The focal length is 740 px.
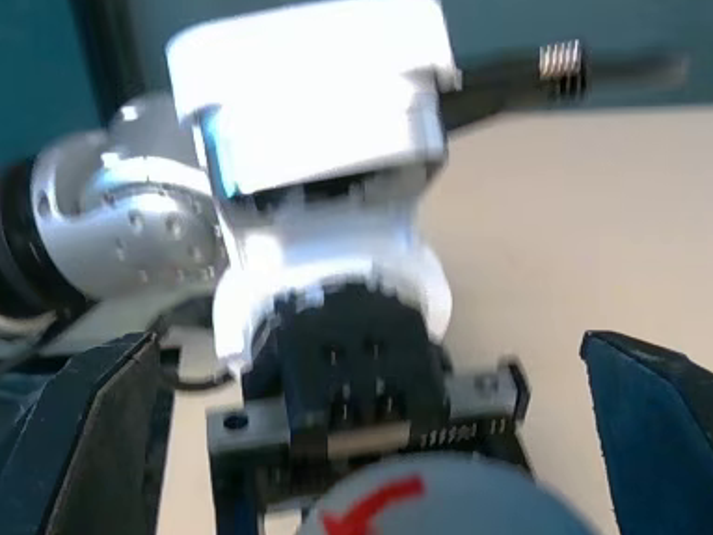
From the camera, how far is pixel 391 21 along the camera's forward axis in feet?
0.587

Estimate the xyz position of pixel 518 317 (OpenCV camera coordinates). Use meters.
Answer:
(0.103, 0.032, 0.475)

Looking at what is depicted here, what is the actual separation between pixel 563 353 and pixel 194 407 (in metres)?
0.221

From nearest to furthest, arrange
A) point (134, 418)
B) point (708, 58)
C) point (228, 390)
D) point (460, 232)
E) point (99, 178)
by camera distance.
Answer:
point (134, 418) < point (99, 178) < point (228, 390) < point (460, 232) < point (708, 58)

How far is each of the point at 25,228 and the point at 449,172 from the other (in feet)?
1.379

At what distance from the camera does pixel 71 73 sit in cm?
121.0

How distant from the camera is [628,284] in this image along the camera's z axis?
504mm

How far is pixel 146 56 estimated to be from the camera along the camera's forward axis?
1.274m

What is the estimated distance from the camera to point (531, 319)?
0.475 metres

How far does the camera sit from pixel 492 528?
13.1 cm

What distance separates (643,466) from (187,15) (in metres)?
1.277

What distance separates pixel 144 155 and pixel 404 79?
10.2cm

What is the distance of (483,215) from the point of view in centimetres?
57.0

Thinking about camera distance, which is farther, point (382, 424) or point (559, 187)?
point (559, 187)

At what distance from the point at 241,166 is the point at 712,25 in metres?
1.493

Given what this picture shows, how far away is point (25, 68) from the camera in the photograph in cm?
119.6

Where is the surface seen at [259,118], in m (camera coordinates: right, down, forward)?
(-0.023, -0.035, 0.174)

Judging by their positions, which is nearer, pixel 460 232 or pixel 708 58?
pixel 460 232

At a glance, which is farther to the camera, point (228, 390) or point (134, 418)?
point (228, 390)

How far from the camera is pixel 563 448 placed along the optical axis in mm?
392

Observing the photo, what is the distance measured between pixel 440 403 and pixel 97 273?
14.2cm

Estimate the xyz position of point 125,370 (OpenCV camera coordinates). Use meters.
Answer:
(-0.033, 0.015, 0.104)

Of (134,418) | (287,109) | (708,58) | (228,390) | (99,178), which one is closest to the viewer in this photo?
(134,418)
